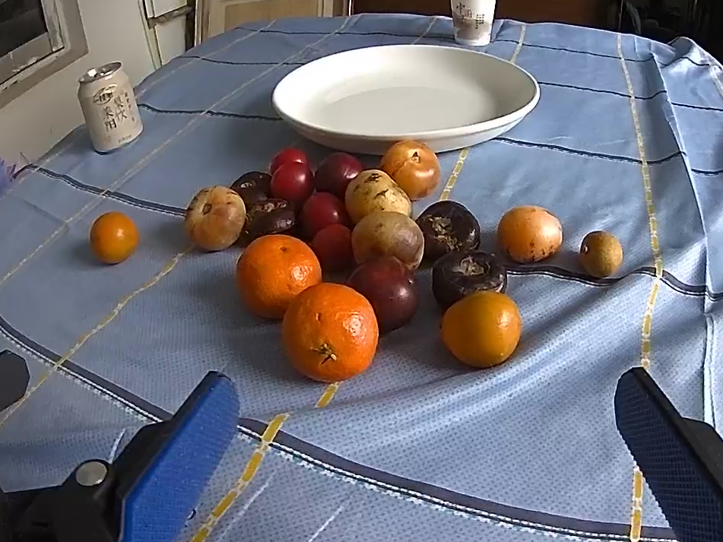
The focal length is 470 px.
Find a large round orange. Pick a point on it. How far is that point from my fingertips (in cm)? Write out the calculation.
Where the fingertips would meet: at (434, 371), depth ≈ 12.9 cm
Large round orange: at (331, 333), depth ≈ 20.0 cm
Forward = object depth - fingertip depth = 20.0 - 12.9 = 7.1 cm
Right of the fingertips ≈ -4.4 cm
Down from the fingertips ≈ 0.3 cm
Straight-line distance = √(forward² + right² + down²) = √(7.1² + (-4.4)² + 0.3²) = 8.4 cm
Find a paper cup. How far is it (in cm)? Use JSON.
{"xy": [470, 0], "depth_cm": 60.7}
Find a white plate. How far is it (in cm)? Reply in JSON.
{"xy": [365, 99], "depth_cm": 48.4}
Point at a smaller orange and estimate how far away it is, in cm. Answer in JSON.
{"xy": [112, 236], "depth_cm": 27.9}
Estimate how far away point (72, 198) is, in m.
0.362
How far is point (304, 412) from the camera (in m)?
0.192
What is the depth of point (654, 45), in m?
0.669
